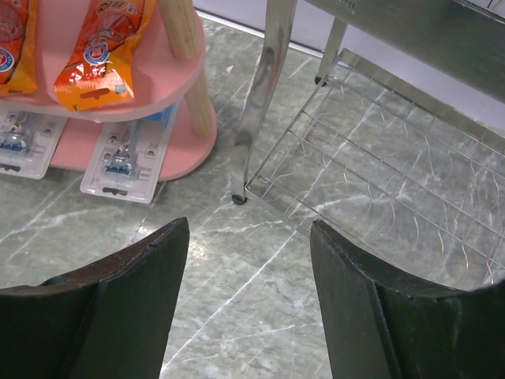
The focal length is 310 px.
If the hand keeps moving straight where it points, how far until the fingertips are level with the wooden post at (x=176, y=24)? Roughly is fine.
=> 0.21 m
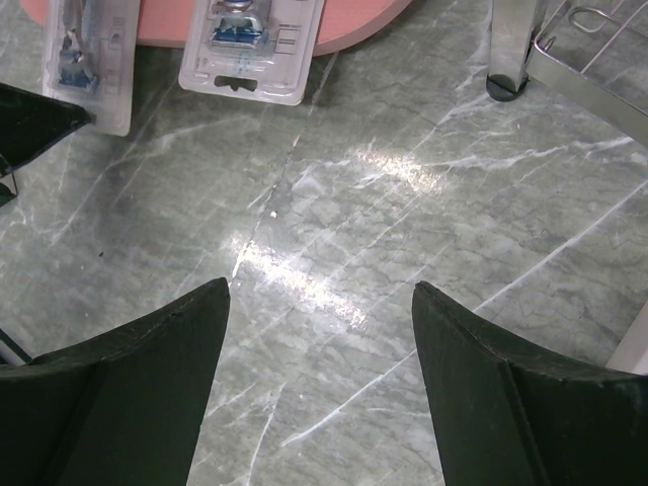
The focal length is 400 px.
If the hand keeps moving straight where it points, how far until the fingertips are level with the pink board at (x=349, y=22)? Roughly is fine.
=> 0.18 m
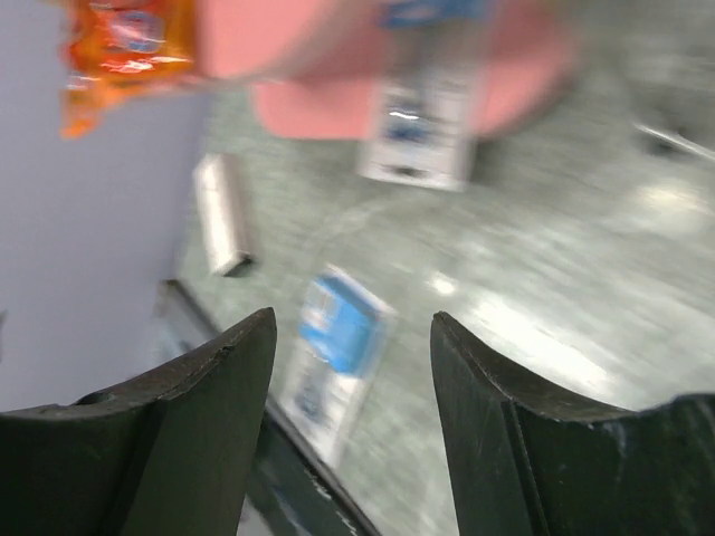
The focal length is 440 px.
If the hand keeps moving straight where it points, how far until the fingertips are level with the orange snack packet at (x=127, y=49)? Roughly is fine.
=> 0.18 m
